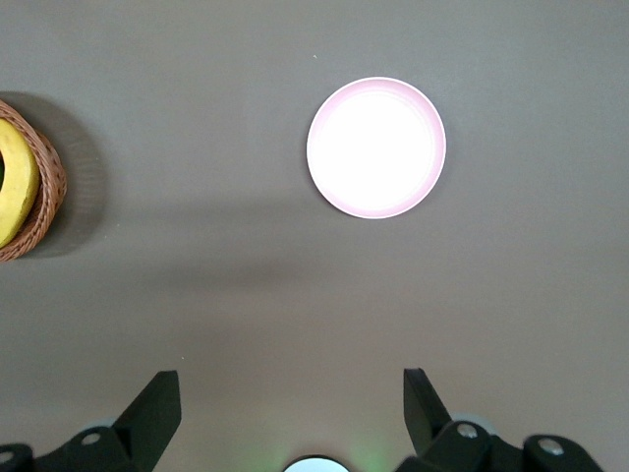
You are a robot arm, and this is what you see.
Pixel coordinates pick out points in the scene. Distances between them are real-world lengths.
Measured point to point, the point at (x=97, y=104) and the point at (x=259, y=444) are 24.7 inches apart.
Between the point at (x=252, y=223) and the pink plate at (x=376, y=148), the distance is 8.7 inches.
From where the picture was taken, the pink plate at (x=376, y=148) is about 21.9 inches away.
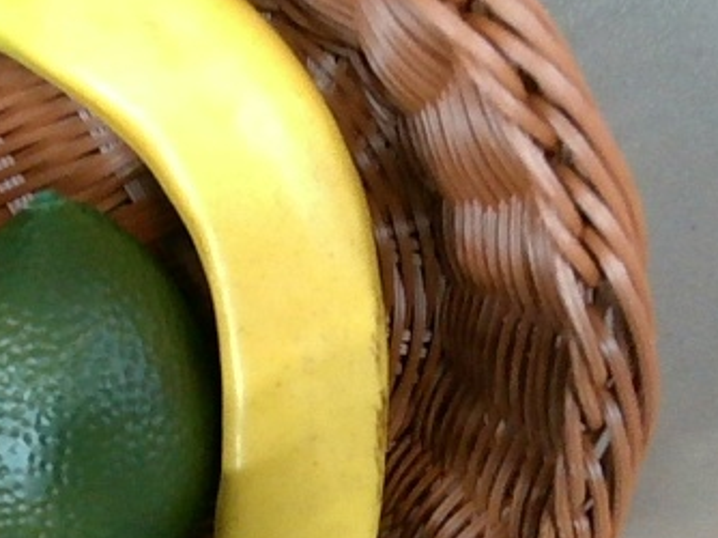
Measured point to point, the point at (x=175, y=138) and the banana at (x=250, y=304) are 1.4 inches apart.
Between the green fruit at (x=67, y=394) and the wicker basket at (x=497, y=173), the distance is 3.5 inches.
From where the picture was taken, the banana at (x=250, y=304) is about 6.3 inches away.
